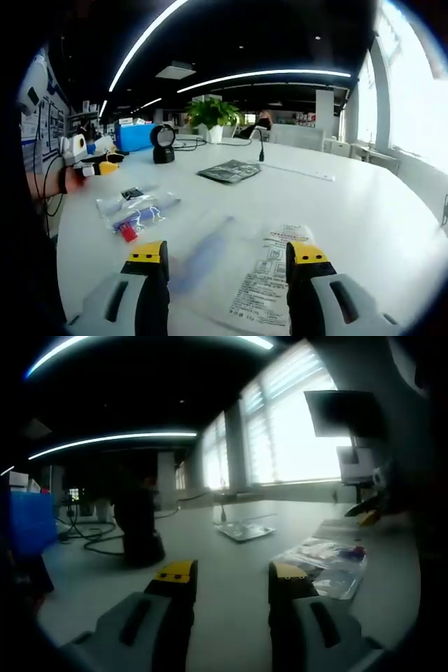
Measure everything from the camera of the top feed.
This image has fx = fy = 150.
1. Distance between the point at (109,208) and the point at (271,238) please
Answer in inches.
10.6
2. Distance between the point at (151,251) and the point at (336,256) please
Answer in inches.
7.4
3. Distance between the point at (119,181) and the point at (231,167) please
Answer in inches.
12.9
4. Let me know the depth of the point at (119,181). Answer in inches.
12.3
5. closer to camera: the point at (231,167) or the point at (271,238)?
point at (271,238)
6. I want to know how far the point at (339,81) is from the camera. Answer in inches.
118.4
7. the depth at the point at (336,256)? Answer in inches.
4.9
